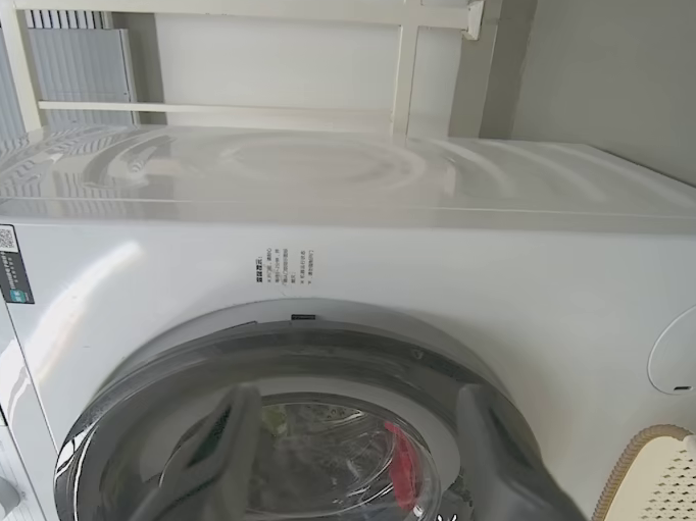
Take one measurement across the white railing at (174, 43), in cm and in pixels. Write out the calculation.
Actual size ≈ 77.9 cm
Opposite edges: (5, 43), (415, 43)
Size in the image = 415 - 5 = 410 px
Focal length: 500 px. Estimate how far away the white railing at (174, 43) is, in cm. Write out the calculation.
Distance = focal length × actual size / size in the image = 500 × 77.9 / 410 = 95.0 cm
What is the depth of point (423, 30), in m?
1.024
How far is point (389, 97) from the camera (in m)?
1.082
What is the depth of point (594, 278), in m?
0.414
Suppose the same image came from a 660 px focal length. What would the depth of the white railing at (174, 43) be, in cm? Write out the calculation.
Distance = focal length × actual size / size in the image = 660 × 77.9 / 410 = 125.4 cm
